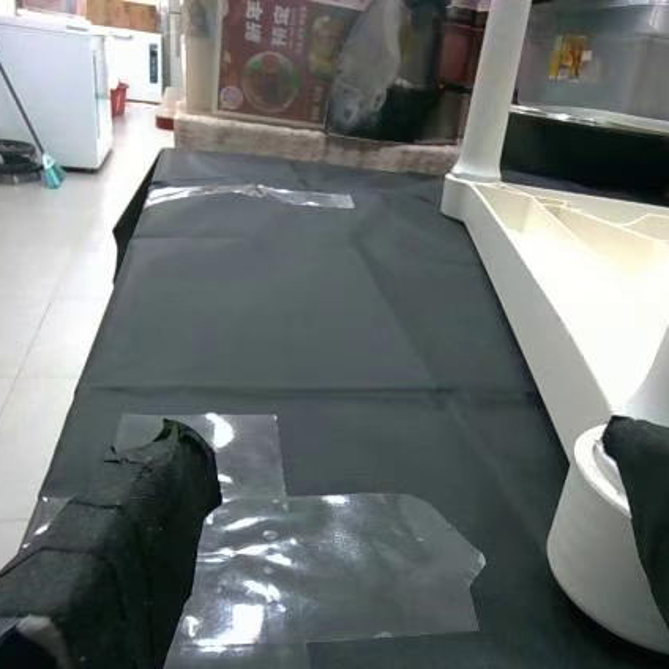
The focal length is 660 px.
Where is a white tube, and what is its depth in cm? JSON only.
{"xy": [493, 101], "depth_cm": 55.8}
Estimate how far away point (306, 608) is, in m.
0.166
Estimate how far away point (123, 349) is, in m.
0.282
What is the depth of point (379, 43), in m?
1.047
